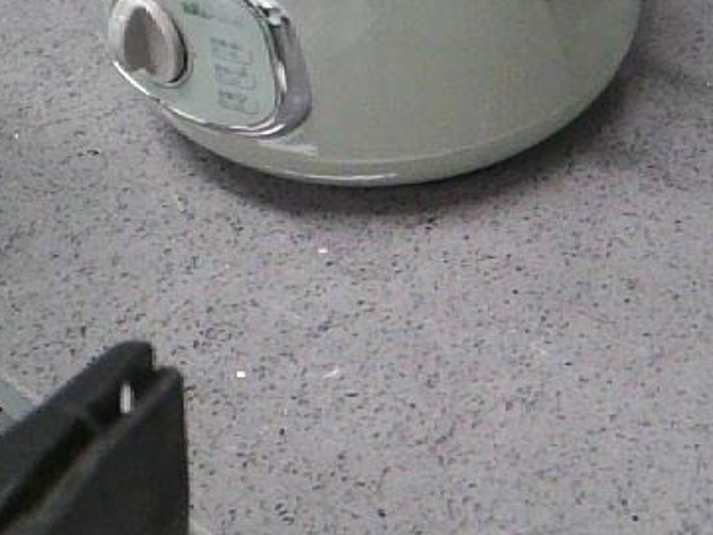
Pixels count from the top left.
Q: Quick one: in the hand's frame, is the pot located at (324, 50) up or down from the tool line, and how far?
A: 2.2 centimetres down
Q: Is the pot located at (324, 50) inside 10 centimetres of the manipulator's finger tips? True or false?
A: False
